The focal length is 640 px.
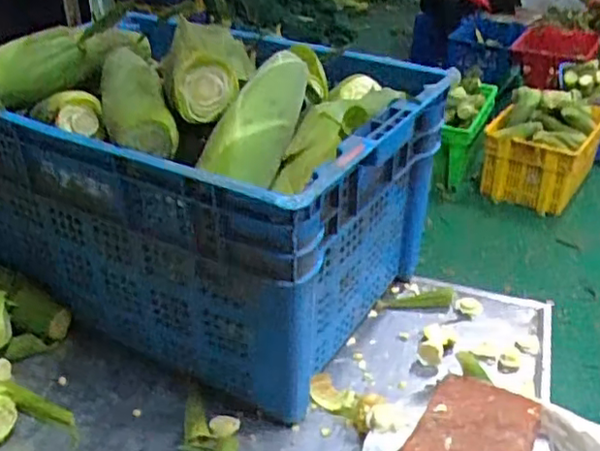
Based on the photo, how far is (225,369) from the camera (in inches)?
28.62

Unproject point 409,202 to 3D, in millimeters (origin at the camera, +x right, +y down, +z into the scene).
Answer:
(153, -32, 891)

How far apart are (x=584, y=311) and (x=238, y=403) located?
5.774 feet

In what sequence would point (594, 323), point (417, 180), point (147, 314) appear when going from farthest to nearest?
point (594, 323) > point (417, 180) > point (147, 314)

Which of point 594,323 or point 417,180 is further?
point 594,323

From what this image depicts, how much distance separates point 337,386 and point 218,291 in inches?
8.60

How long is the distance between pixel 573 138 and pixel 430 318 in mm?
1957

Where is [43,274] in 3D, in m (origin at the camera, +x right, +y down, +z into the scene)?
(-0.329, 0.063, 0.816)

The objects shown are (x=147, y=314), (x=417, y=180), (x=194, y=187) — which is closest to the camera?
(x=194, y=187)

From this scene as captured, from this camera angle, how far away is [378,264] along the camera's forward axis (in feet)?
2.769

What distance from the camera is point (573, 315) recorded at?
2.140m

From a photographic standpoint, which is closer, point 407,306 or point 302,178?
point 302,178

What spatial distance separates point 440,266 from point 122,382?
5.708 ft

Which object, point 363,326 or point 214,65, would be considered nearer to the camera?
point 214,65

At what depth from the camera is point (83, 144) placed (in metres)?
0.629

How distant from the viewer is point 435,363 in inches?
31.88

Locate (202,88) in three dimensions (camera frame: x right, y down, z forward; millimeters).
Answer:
(-96, -134, 627)

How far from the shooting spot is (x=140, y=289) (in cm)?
73.2

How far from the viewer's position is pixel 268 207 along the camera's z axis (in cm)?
55.4

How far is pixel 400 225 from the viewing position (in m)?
0.876

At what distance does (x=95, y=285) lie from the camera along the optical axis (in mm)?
774

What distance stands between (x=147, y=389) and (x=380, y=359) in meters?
0.291

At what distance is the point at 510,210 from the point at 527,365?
1.956m
